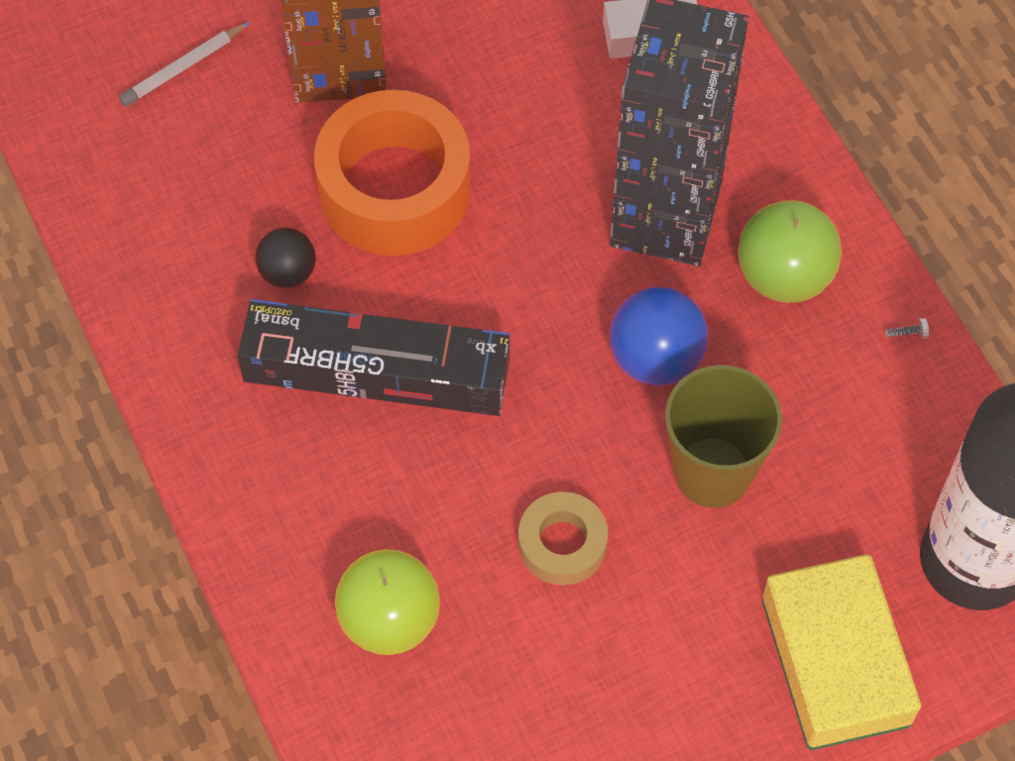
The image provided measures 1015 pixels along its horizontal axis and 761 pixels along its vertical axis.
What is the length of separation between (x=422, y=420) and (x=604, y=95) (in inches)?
11.85

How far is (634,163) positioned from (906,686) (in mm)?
389

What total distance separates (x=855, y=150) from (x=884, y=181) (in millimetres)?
51

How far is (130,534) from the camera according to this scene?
7.363ft

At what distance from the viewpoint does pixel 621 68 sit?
1663 millimetres

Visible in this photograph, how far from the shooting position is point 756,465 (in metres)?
1.429

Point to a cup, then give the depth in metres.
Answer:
(721, 432), 1.510 metres

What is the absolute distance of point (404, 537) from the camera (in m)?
1.489

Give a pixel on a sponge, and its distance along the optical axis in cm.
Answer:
(840, 652), 140.9 cm

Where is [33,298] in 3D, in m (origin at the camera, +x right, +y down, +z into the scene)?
(-0.510, -0.088, 2.369)

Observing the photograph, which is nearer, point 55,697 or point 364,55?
point 364,55

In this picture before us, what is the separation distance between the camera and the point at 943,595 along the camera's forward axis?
4.811ft

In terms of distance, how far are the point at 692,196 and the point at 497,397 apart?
191 mm

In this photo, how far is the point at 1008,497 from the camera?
4.302 feet

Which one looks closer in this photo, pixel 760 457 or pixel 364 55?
pixel 760 457

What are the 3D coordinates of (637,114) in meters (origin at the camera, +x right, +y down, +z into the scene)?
(0.085, -0.173, 1.435)

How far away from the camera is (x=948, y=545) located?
1.414 meters

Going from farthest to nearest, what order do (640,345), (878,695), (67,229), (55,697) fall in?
1. (55,697)
2. (67,229)
3. (640,345)
4. (878,695)

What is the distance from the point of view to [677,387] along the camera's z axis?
1443 mm
